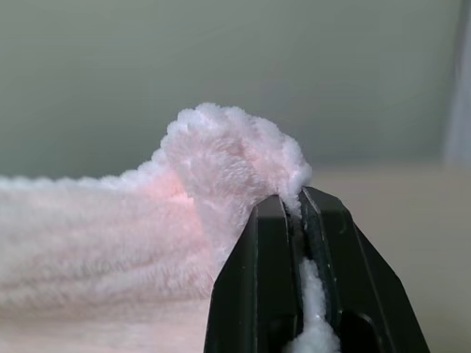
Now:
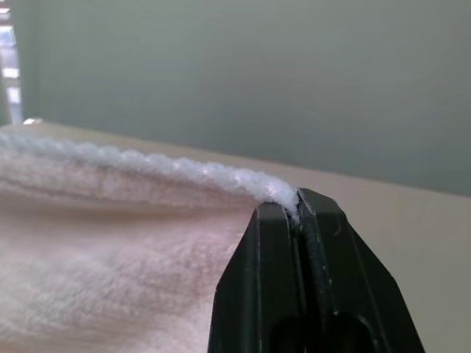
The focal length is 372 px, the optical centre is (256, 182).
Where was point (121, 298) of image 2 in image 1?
moved
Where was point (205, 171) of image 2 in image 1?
moved
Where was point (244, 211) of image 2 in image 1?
moved
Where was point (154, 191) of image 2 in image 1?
moved
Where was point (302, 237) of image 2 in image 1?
on the gripper
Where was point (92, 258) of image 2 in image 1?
moved
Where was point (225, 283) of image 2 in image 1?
on the gripper
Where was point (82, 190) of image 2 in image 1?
moved
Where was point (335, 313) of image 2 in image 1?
on the gripper
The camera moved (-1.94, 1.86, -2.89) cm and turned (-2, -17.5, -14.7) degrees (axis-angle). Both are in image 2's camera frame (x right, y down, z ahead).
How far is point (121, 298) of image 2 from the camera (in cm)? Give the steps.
In image 1: it moved, so can't triangulate
Depth by eye: about 11.5 cm
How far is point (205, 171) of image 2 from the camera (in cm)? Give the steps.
In image 1: it moved, so can't triangulate
Depth by eye: about 9.4 cm
